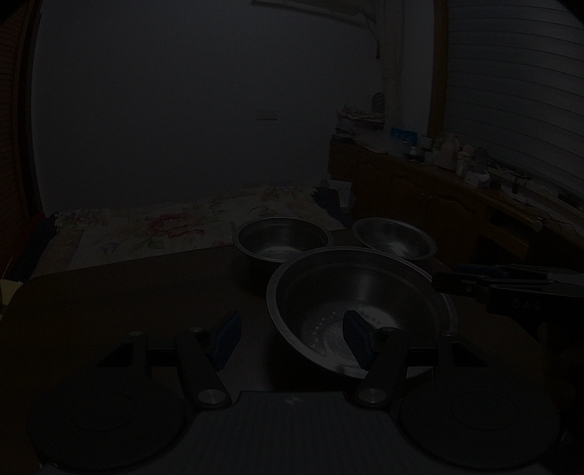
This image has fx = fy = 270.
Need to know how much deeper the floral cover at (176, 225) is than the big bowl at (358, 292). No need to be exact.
78 cm
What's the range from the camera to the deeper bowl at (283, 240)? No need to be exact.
41 cm
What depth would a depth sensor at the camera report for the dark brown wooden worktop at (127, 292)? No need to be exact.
30 cm
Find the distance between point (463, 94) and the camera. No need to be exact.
140 cm
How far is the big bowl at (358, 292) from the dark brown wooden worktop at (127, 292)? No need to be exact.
29 cm
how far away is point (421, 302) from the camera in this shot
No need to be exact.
26 cm
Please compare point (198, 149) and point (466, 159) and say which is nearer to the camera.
point (466, 159)
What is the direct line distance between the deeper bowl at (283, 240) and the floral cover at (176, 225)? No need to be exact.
84 cm
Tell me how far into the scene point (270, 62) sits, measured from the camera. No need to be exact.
176 cm
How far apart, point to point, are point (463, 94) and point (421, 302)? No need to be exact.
196 cm
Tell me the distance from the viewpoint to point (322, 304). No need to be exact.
29 cm
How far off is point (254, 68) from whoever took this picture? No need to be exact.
174 cm
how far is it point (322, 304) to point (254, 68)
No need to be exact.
212 cm
